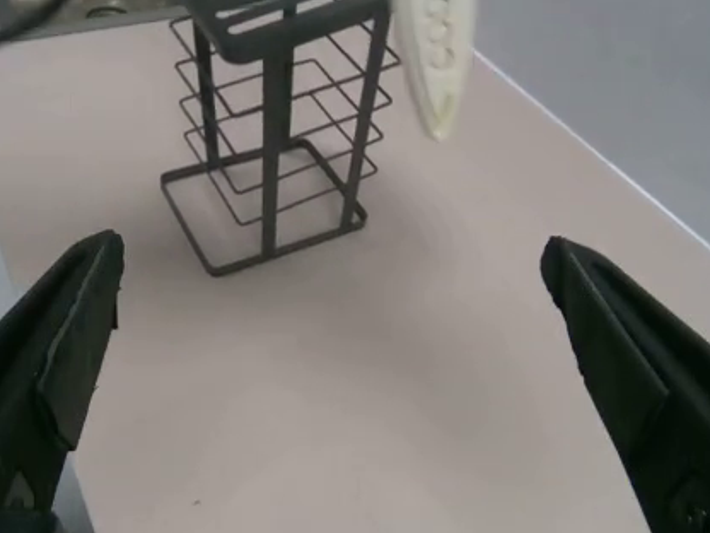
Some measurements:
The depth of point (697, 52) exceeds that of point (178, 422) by 0.184 m.
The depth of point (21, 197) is 0.466 m.
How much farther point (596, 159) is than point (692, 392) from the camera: 0.598 m.
